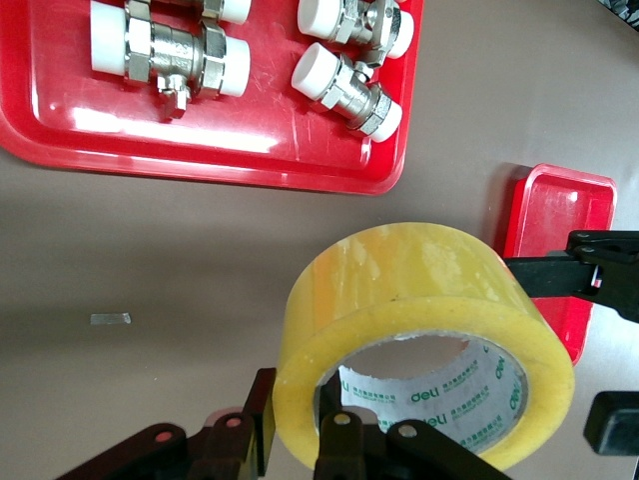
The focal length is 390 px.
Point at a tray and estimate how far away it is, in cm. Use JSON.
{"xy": [72, 117], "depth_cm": 27.1}
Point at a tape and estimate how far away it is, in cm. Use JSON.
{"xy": [400, 282], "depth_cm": 12.4}
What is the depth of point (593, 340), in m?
0.767
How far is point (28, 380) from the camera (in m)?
0.292
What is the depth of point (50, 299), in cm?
28.9
